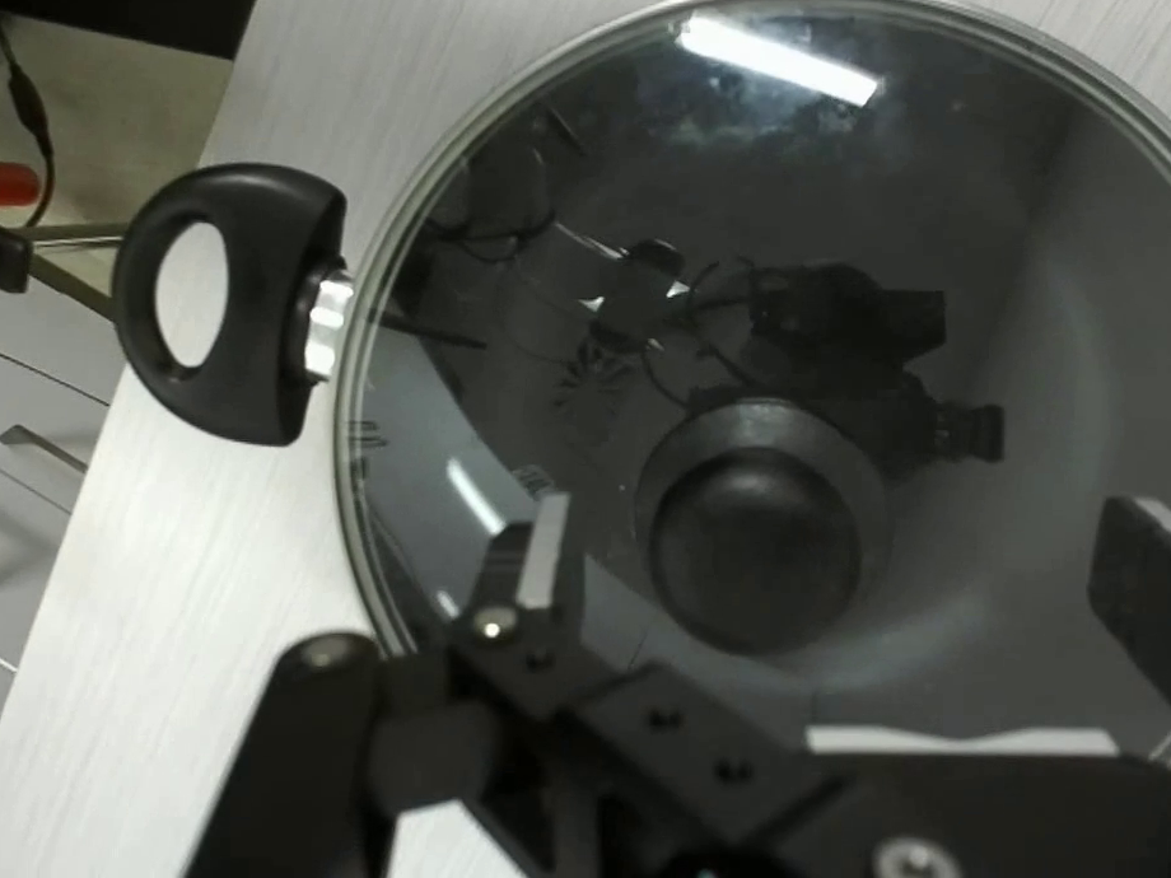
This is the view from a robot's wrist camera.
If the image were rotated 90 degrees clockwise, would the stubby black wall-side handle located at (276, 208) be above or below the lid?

above

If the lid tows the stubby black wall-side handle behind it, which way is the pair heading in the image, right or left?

right

